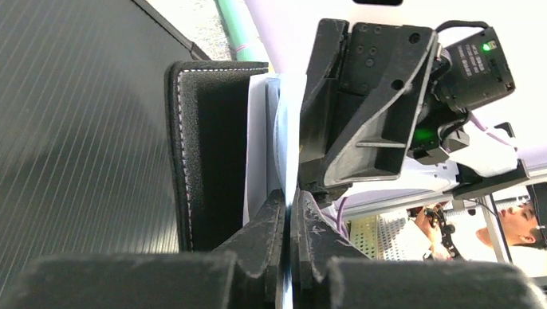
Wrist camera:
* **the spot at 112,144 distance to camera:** 23.1 cm
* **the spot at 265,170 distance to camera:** 14.2 cm
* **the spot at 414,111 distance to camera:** 22.1 cm
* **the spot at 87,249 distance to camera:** 19.6 cm
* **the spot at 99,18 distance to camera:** 25.2 cm
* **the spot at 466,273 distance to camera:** 3.1 cm
